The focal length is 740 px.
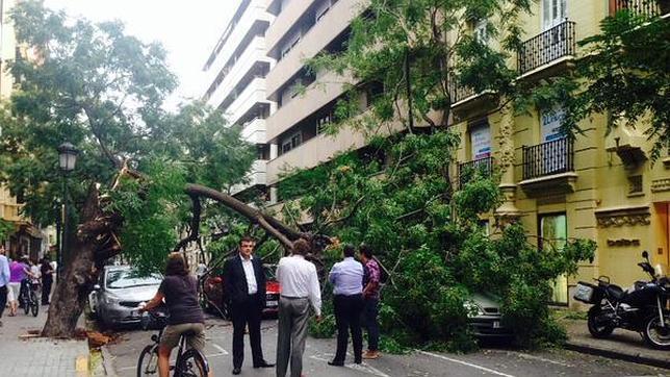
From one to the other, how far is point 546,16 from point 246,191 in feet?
55.5

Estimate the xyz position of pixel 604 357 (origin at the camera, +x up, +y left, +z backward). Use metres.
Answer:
(-2.78, -4.44, -12.16)

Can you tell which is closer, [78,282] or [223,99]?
[78,282]

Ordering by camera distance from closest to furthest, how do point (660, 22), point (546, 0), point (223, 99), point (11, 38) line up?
point (660, 22) → point (546, 0) → point (11, 38) → point (223, 99)

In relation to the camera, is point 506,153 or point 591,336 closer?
point 591,336

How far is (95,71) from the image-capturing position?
1972 cm

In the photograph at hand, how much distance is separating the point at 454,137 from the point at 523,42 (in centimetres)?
698

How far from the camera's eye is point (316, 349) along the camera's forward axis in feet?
41.1

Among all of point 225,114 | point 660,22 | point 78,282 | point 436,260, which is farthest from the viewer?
point 225,114

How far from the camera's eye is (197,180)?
24.5 m

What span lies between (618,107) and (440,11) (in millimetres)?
10279

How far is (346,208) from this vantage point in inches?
584

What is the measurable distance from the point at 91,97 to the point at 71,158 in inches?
95.8

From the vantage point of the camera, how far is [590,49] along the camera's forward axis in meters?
9.82

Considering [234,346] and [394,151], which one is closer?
[234,346]

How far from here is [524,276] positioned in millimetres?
13047

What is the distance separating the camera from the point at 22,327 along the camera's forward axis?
17.0 m

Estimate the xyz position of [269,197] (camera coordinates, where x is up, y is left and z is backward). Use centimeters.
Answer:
(-53, 388, -4416)

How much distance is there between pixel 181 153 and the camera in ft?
81.0

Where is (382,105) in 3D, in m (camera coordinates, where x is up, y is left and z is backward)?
(2.14, -1.23, -19.17)

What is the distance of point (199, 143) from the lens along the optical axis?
26.5 meters

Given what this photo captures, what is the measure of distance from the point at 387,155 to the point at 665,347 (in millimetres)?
7366

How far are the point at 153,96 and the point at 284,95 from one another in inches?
836
